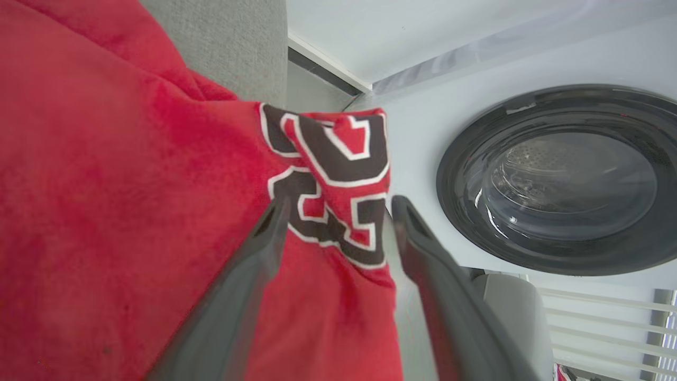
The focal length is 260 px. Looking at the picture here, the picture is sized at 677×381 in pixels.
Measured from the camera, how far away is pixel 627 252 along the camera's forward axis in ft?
1.462

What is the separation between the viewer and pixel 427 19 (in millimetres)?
540

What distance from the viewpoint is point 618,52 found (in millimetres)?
320
